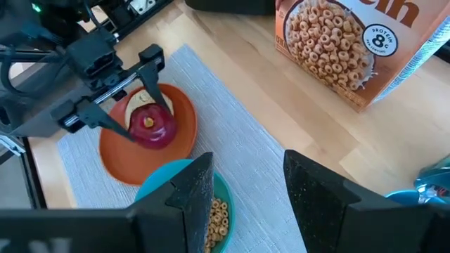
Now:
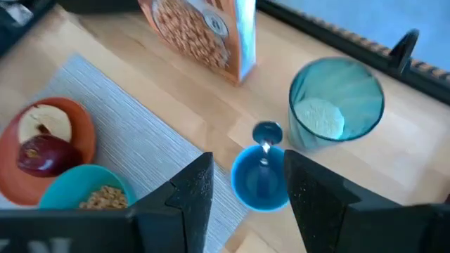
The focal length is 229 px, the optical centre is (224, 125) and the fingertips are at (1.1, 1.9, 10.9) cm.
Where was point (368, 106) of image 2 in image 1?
out of view
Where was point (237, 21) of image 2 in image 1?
[426, 42]
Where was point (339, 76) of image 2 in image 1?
out of view
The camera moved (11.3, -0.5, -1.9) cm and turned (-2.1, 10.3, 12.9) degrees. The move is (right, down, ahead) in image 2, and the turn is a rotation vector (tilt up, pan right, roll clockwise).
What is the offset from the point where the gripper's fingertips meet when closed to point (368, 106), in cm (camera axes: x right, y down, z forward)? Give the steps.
Same point in image 1: out of view, so can't triangulate
Depth by eye ≈ 24.4 cm
Right of the camera ≈ 15.5 cm
Down from the camera ≈ -2.0 cm
Offset = (right, down, depth) - fingertips = (15.5, -2.0, 24.4) - (1.1, 1.9, 10.9) = (14.4, -3.9, 13.5) cm
Between the fingers? no
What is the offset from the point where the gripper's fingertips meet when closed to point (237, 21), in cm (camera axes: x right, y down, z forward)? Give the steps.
Same point in image 1: (426, 42)
Lens distortion: small
With the camera's turn undone = (426, 42) rotated by (2.1, -10.3, -12.9) degrees = (344, 8)
Shift in x = 344 - 237 = 107 px
Pixels from centre = 344 - 224 = 120 px
Depth = (focal length × move right - pixels from centre × move ahead) / shift = (229 × 11.3 - 120 × (-1.9)) / 107 = (2587.7 - (-228)) / 107 = 2815.7 / 107 = 26.3 cm
Right of the camera = (x - centre x) × depth / focal length = (237 - 224) × 26.3 / 229 = 1.5 cm
Down from the camera = (y - centre y) × depth / focal length = (21 - 125) × 26.3 / 229 = -11.9 cm
Offset = (right, down, depth) - fingertips = (1.5, -11.9, 26.3) - (1.1, 1.9, 10.9) = (0.4, -13.8, 15.4) cm
Between the fingers? no
